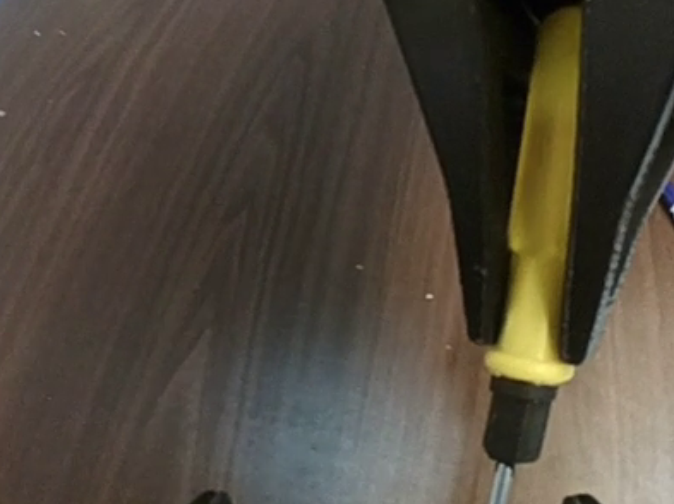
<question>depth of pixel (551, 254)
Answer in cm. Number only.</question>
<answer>10.3</answer>
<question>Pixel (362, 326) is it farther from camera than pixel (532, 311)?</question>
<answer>yes</answer>
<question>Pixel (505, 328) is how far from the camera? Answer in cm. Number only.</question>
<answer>11.2</answer>
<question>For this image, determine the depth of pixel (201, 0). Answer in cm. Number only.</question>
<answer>48.0</answer>
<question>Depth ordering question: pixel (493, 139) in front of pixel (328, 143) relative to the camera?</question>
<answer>yes</answer>
